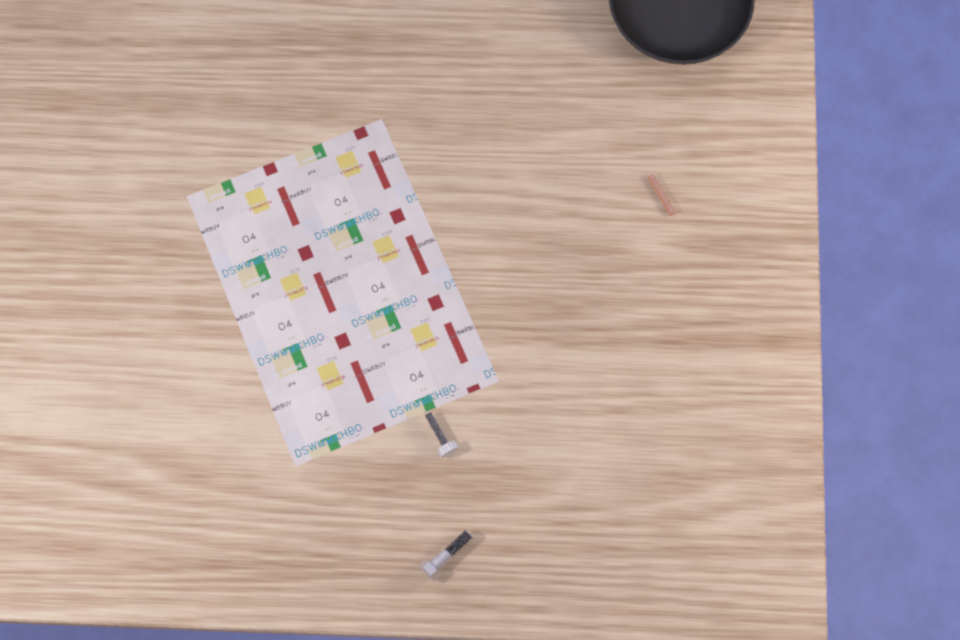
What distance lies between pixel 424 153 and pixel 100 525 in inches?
18.88

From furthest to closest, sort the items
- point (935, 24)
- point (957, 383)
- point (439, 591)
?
point (935, 24) → point (957, 383) → point (439, 591)

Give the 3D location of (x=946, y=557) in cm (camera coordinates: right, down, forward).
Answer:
(66.6, 33.9, 226.1)

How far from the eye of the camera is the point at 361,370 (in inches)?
59.98

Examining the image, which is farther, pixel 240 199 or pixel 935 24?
pixel 935 24

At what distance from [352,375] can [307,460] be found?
92mm

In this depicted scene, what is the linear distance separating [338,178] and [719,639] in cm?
57.9

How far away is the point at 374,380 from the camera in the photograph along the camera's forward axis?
152.1cm

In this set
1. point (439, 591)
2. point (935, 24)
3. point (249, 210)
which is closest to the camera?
point (439, 591)

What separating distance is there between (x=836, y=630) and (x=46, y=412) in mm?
1217

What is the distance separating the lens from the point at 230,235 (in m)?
1.56

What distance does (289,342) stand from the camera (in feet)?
5.03

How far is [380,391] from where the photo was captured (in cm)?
151.8

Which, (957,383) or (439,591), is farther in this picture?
(957,383)

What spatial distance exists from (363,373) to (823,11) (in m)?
1.30

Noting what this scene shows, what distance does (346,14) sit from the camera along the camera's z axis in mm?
1630

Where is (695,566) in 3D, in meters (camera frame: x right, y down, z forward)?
(0.200, 0.229, 1.469)

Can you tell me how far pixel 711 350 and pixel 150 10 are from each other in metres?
0.67

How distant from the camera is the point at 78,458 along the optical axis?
1.50 metres

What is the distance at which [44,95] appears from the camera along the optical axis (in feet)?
5.27

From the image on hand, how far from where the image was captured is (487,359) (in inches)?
60.08

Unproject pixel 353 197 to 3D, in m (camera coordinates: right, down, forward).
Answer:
(-0.126, -0.122, 1.574)

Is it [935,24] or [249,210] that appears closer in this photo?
[249,210]
